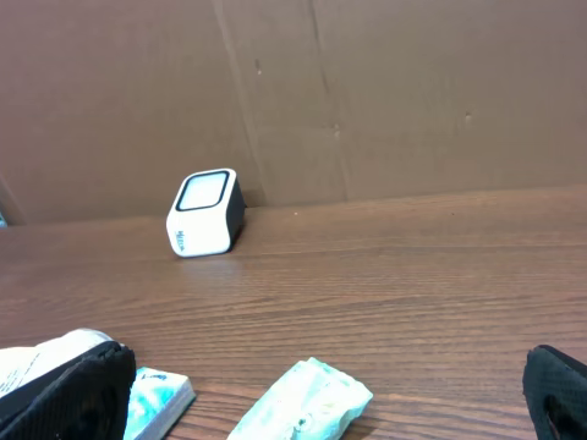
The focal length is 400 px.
What translation of the gripper, in its own frame, lands the fingertips on the light green packet @ [308, 407]?
=> Left 0.8 in, then down 6.1 in, then forward 4.6 in
